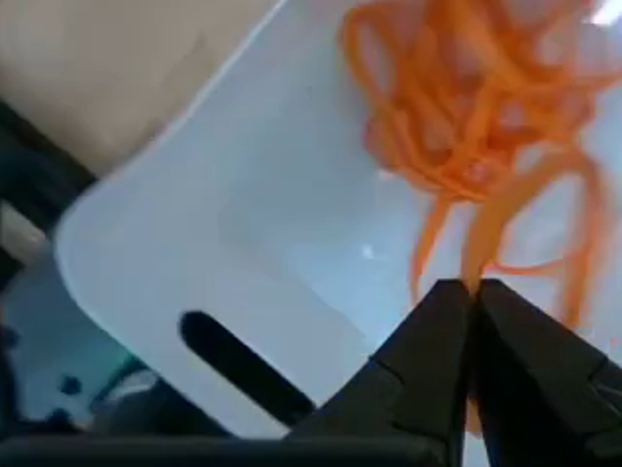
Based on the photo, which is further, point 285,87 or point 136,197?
point 136,197

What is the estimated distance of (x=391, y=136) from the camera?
8.63 inches

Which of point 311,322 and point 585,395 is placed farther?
point 311,322

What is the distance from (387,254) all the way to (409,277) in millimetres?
13

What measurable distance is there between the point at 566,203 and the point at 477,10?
7.8 centimetres

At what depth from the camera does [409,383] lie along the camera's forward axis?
0.225 feet

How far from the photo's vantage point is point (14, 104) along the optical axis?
0.861 ft

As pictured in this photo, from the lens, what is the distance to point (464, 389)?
7.2 cm

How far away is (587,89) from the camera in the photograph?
0.200 m

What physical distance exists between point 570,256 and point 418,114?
82 mm

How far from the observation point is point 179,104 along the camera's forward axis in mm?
247

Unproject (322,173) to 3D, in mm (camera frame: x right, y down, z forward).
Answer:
(5, -22, 238)

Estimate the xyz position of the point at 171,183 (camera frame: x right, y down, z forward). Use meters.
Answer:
(-0.053, -0.020, 0.257)

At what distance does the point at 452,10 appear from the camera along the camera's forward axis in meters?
0.199

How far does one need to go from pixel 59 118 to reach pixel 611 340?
234 mm

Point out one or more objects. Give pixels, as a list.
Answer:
- orange band (505,218)

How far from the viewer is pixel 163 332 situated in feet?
0.833

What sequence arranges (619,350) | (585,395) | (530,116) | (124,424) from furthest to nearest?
(619,350)
(124,424)
(530,116)
(585,395)
